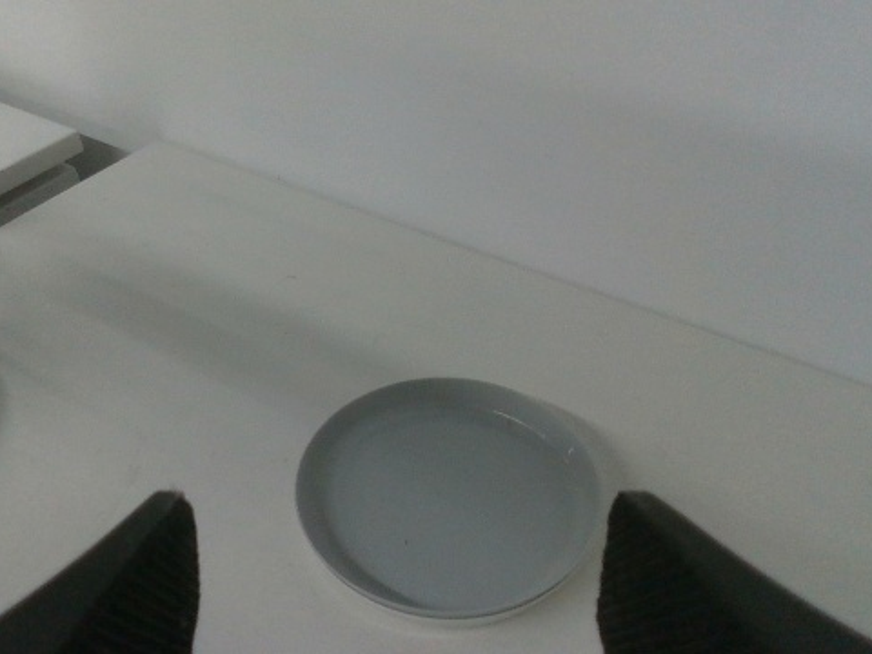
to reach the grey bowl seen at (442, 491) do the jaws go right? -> yes
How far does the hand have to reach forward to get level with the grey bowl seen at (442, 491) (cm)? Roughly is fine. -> about 35 cm
